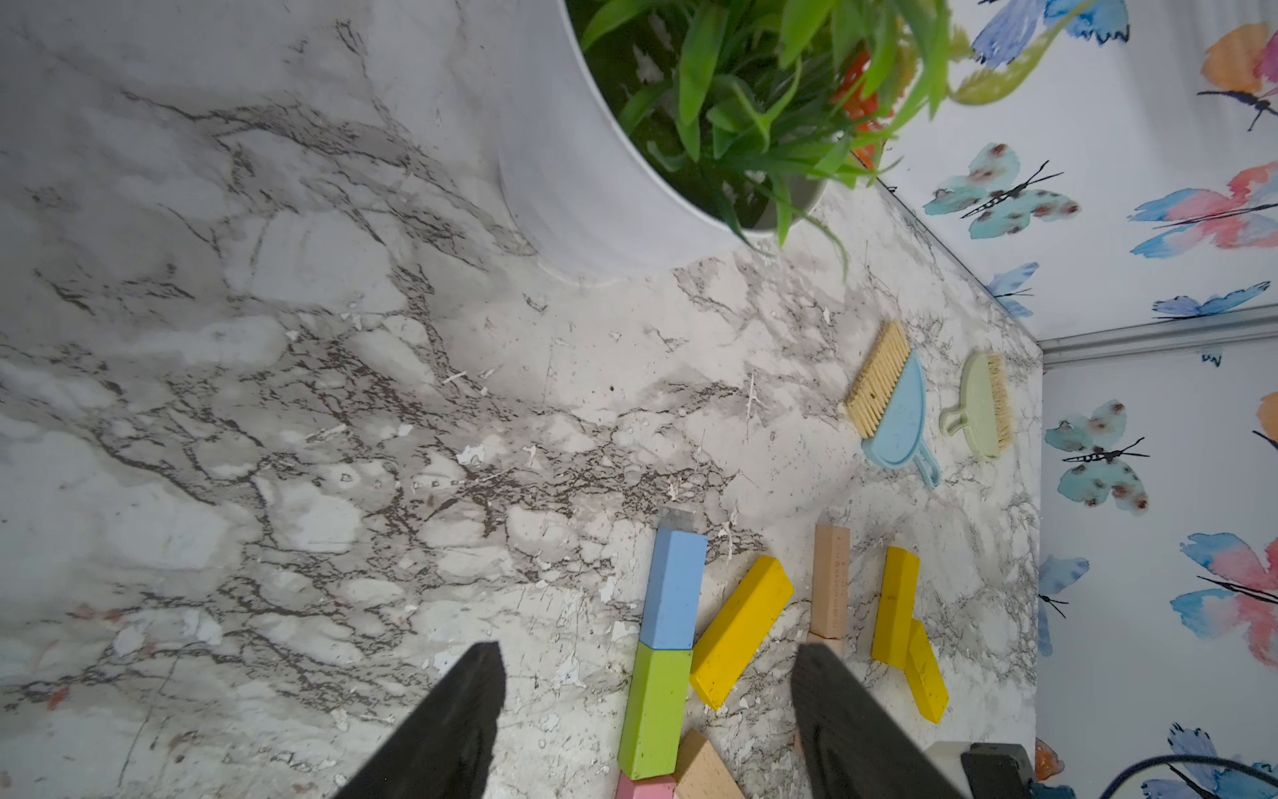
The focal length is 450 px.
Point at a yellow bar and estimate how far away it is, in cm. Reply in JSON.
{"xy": [734, 636], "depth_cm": 27.8}
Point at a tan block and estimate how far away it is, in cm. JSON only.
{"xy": [832, 550], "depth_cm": 34.3}
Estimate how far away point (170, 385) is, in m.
0.157
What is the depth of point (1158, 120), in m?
0.366
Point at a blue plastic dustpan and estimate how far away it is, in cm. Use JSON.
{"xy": [894, 445], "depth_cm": 41.7}
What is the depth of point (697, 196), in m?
0.145
